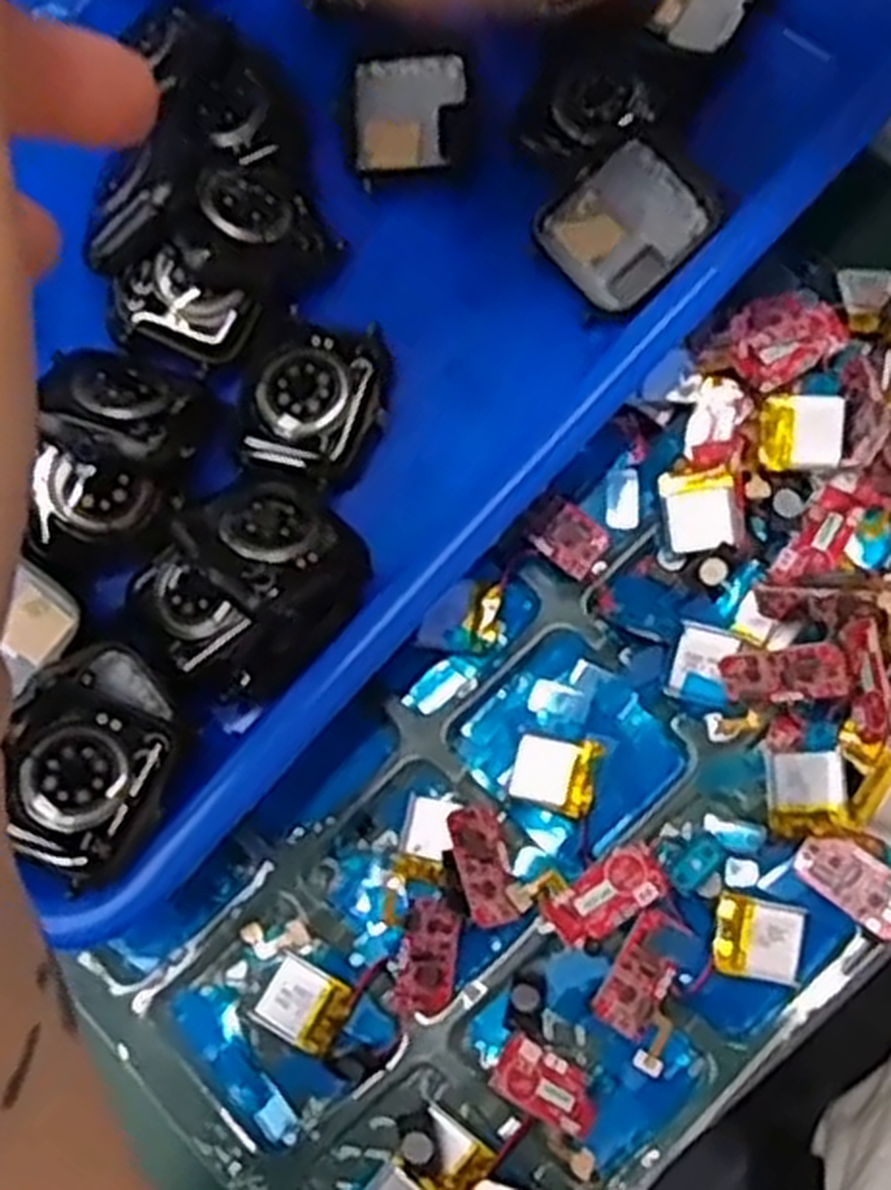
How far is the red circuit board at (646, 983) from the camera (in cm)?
29.0
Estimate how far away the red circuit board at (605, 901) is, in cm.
29.1
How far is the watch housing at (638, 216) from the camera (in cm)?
31.5
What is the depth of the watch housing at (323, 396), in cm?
31.0
